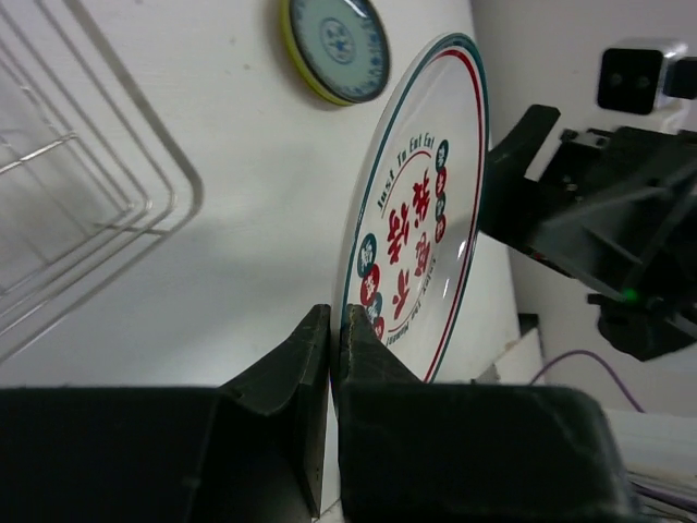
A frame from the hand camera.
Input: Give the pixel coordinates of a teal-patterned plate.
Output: <337, 48>
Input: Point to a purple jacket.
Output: not visible
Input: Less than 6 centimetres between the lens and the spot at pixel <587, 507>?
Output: yes
